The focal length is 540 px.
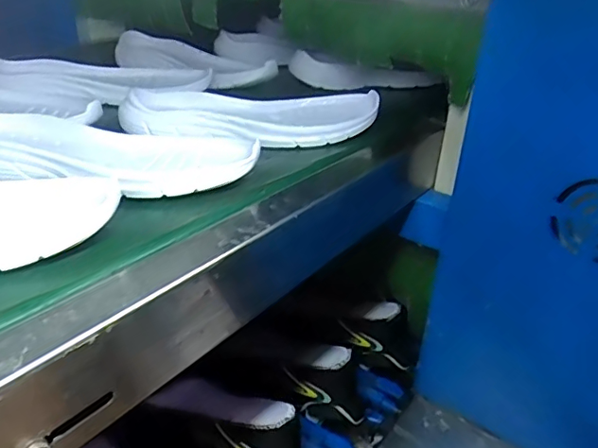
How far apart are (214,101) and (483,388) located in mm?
529

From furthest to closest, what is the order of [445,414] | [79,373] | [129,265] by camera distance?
[445,414] → [79,373] → [129,265]

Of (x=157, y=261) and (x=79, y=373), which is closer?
(x=157, y=261)

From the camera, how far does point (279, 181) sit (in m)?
0.504

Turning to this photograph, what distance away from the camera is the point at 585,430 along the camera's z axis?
723 millimetres

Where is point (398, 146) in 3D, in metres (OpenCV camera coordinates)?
(0.124, -0.096, 0.669)

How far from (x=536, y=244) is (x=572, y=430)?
0.321m

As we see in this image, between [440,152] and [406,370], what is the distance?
367 millimetres

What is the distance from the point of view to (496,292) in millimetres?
662

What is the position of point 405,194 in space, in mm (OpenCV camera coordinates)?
(135, -38, 685)

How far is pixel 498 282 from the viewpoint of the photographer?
65.3 cm

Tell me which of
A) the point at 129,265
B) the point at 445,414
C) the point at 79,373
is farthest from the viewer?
the point at 445,414

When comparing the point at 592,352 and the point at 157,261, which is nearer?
the point at 157,261

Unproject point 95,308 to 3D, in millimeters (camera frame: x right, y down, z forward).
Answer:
(-123, 51, 324)

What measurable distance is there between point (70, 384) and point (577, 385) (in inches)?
25.23

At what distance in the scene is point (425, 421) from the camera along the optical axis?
753mm

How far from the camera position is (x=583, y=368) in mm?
684

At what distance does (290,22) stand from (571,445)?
70.3 centimetres

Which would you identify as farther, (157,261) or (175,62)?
(175,62)

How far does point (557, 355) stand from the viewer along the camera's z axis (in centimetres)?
68.7

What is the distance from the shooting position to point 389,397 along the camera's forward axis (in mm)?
831

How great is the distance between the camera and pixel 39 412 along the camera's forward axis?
638 millimetres

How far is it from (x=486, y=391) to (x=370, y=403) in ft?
0.554
